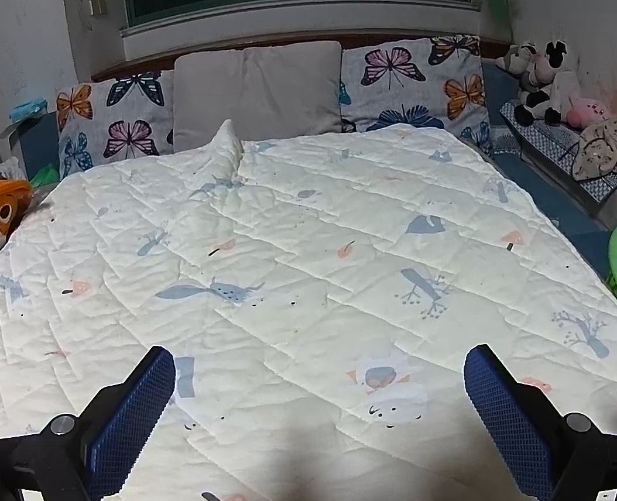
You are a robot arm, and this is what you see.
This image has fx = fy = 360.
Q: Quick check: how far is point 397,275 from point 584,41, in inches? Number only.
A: 54
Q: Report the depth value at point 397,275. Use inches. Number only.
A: 12
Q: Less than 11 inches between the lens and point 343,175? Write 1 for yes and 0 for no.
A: 0
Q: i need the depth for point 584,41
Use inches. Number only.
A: 35
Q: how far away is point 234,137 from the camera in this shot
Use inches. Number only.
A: 22
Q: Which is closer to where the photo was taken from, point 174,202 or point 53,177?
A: point 174,202
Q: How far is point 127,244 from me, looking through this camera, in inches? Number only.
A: 15
